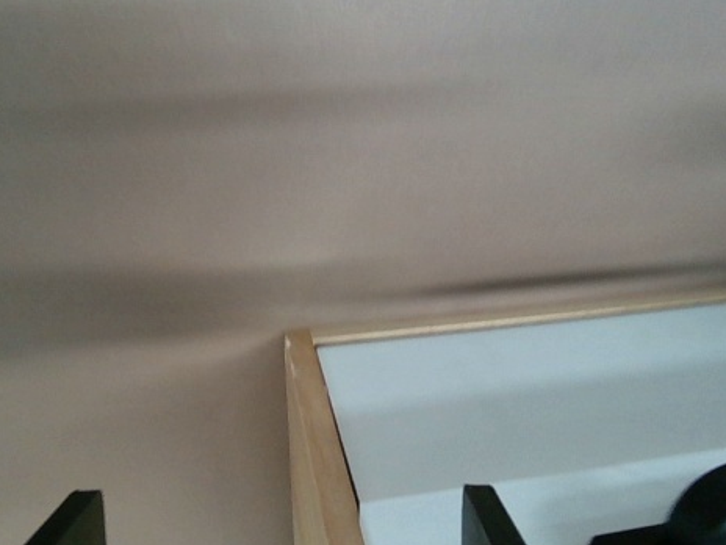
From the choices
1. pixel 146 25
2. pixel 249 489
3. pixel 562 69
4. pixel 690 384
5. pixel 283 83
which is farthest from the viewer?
pixel 249 489

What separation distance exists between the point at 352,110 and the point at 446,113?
0.040 meters

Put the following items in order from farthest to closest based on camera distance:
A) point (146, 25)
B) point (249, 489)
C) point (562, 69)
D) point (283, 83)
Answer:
point (249, 489) → point (562, 69) → point (283, 83) → point (146, 25)

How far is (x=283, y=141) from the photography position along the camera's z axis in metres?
0.243

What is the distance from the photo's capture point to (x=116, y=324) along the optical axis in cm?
26.3

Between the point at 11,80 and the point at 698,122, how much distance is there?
29.0 centimetres

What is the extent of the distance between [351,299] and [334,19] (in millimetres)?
123

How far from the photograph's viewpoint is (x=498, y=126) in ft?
0.859

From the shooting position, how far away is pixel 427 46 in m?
0.239

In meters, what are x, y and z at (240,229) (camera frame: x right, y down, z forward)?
(-0.053, -0.018, 0.256)

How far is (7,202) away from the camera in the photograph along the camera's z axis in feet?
0.745

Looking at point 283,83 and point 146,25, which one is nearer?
point 146,25

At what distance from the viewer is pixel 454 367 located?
28.4 cm

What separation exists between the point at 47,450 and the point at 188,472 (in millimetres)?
70

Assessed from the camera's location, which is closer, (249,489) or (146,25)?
(146,25)

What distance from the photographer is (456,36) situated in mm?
240

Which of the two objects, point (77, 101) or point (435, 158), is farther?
point (435, 158)

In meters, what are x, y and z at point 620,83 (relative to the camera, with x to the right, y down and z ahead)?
(0.110, -0.081, 0.267)

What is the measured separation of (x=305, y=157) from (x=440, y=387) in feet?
0.380

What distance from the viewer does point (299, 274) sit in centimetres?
27.3

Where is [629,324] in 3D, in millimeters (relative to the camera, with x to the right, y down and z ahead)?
(135, 27, 317)

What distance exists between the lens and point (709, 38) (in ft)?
0.875

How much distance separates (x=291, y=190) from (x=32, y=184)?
10.2 centimetres
